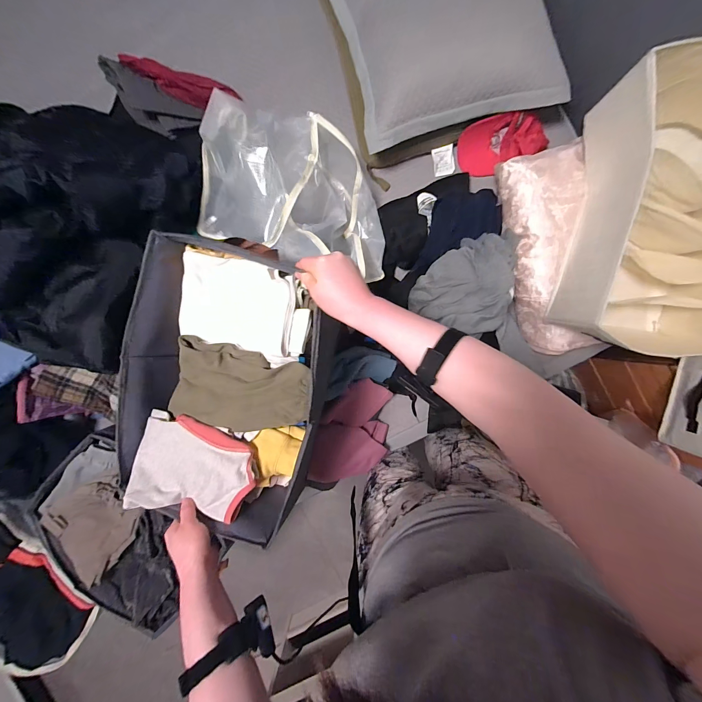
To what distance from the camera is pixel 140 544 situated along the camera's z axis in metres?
0.761

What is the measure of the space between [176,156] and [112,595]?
110.8cm

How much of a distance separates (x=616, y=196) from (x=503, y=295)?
9.84 inches

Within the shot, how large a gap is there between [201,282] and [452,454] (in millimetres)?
651

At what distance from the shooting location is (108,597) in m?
0.774

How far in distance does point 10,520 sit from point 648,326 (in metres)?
1.653

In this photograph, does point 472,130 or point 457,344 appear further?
point 472,130

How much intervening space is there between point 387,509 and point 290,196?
0.686 metres

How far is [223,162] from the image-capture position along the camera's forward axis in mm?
716

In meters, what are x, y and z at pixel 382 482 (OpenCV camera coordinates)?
(0.076, 0.312, 0.706)

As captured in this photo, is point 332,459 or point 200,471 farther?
point 332,459

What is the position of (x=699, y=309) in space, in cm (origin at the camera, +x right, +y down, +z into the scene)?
(69.2, -8.2, 59.3)

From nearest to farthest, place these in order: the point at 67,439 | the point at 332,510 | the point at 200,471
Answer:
the point at 200,471 < the point at 67,439 < the point at 332,510

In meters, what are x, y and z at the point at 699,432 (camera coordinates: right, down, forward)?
(0.821, 0.192, 0.704)

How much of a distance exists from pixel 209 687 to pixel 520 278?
2.972 feet

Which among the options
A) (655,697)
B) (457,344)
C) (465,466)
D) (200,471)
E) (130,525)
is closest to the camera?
(655,697)

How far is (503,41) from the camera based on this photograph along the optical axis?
0.662m

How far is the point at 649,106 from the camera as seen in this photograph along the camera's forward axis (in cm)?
48.3

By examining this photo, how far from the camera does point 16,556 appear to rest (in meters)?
0.802

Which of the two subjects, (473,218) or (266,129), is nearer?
(266,129)

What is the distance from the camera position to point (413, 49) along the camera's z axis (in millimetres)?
667

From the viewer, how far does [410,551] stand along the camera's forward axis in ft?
1.263

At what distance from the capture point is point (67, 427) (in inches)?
34.23
